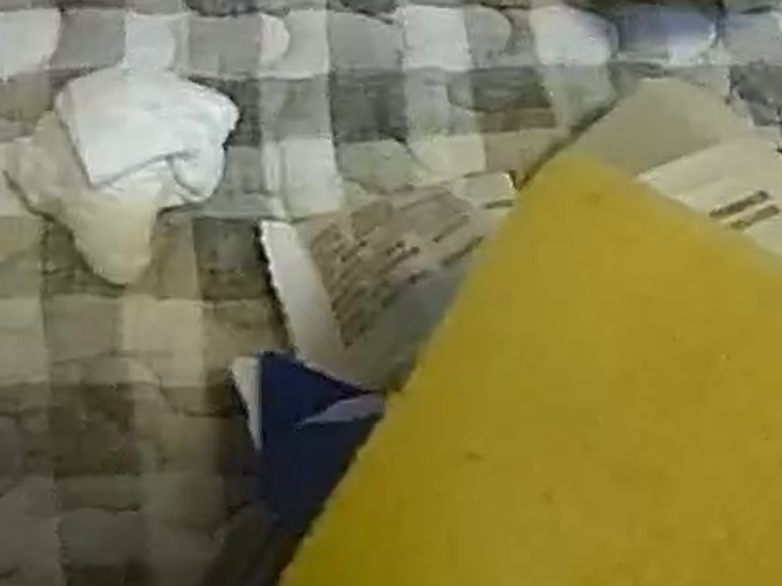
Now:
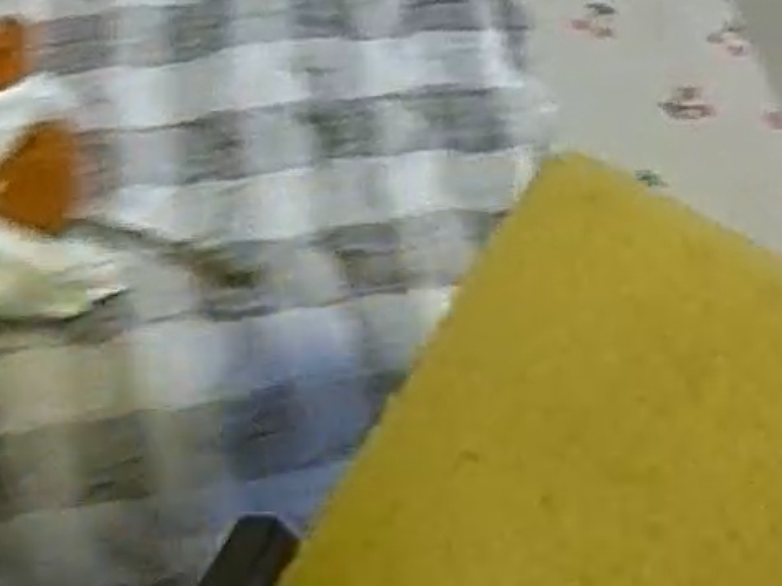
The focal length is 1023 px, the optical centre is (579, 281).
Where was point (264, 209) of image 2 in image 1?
out of view
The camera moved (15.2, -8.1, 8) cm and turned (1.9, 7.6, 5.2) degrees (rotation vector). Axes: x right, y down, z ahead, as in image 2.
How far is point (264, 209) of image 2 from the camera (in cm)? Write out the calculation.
Same point in image 1: out of view, so can't triangulate
Estimated depth ≈ 20.9 cm
